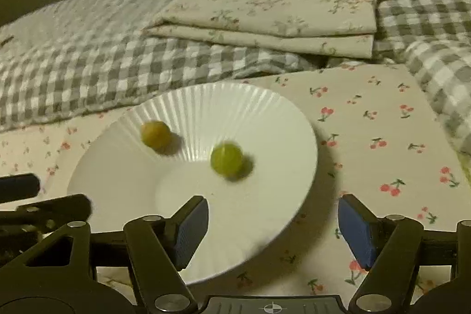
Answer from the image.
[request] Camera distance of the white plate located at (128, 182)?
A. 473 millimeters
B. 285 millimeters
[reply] B. 285 millimeters
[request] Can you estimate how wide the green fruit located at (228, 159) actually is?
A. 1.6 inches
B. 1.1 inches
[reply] B. 1.1 inches
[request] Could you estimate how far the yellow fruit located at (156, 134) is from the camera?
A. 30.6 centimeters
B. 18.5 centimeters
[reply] A. 30.6 centimeters
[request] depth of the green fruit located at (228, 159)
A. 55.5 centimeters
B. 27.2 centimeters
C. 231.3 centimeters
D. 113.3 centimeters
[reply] B. 27.2 centimeters
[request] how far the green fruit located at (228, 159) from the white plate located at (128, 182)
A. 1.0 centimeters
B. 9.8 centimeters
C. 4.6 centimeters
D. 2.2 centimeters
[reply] B. 9.8 centimeters
